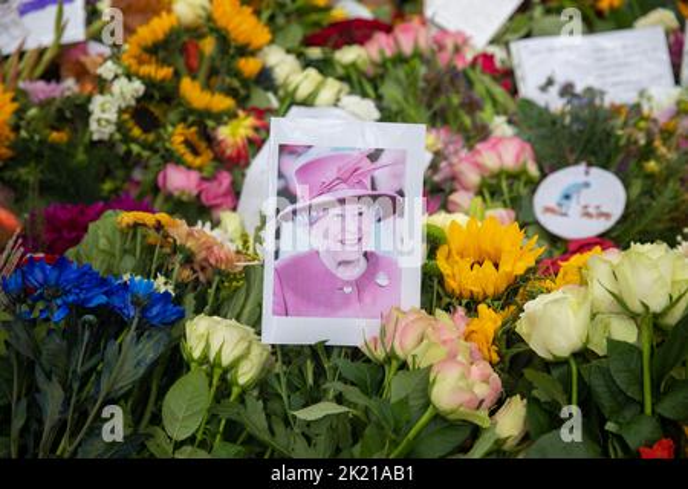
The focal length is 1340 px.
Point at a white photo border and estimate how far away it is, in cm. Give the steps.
Position in the image: (412, 222)
Opposite edges: (317, 341), (366, 124)
Apparent size = √((366 - 317)² + (341 - 124)²) = 222 px
Real size ≈ 18.9 cm
Depth = focal length · real size / apparent size = 1340 · 18.9 / 222 = 114.1 cm
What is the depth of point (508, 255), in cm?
114.0
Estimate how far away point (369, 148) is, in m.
1.145
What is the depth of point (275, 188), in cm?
113.1
